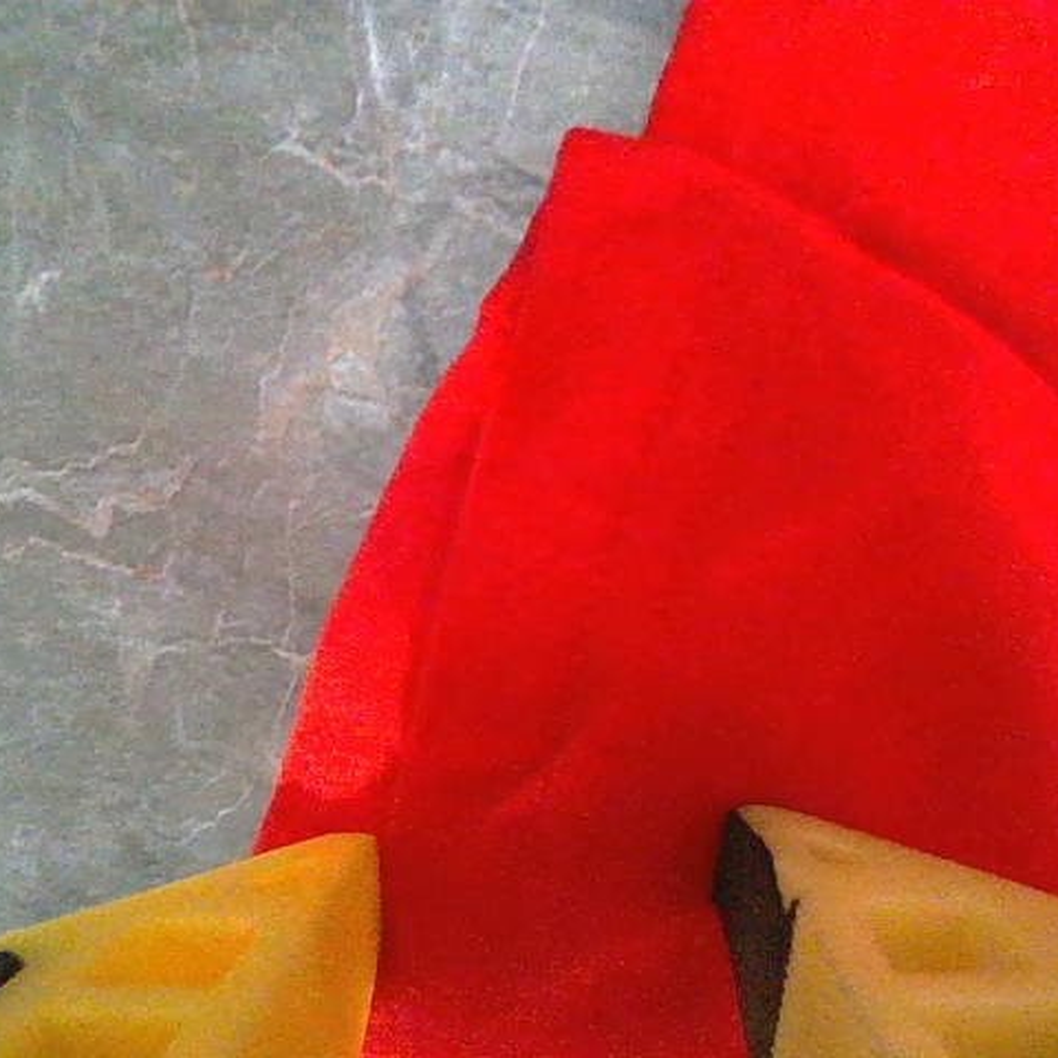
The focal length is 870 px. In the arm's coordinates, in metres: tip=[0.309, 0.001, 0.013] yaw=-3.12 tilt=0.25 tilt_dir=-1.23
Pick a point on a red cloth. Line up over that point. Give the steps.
Red cloth: at (825, 490)
Going straight down, the gripper lands at: (553, 851)
Gap right in the image ≈ 0.028 m
Gap up in the image ≈ 0.038 m
Image right, in the arm's axes = (cos(yaw), sin(yaw)) = (cos(-3.12), sin(-3.12)) = (-1.000, -0.022)
Image up, in the arm's axes = (-sin(yaw), cos(yaw)) = (0.022, -1.000)
Move = gap right · image right + gap up · image up = 0.028 · (-1.000, -0.022) + 0.038 · (0.022, -1.000) = (-0.027, -0.039) m
Target = tip + move = (0.309, 0.001) + (-0.027, -0.039) = (0.282, -0.038) m
Length of the move = √((-0.027)² + (-0.039)²) = 0.047 m
Lined up already (within 0.02 m)? 0.047 ≥ 0.02, so no
